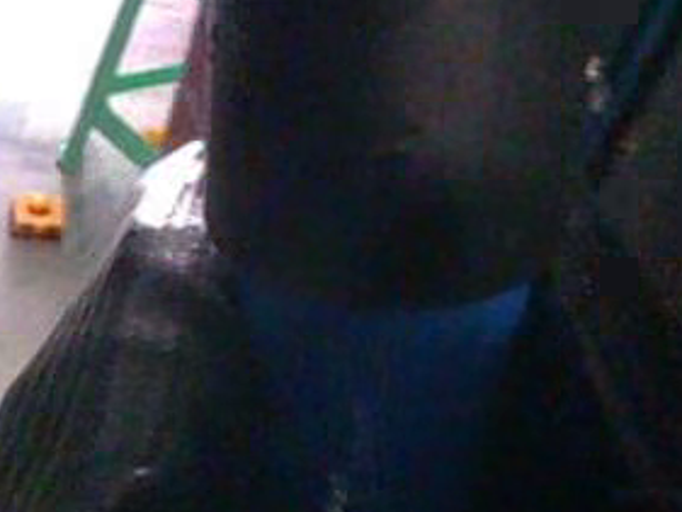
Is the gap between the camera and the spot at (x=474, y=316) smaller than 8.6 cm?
yes
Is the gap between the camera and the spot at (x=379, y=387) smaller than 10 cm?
yes
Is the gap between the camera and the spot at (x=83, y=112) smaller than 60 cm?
no
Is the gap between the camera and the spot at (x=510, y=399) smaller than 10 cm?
yes
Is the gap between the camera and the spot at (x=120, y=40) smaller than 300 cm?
yes
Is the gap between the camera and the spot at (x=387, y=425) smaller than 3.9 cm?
no
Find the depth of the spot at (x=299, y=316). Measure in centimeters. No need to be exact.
7
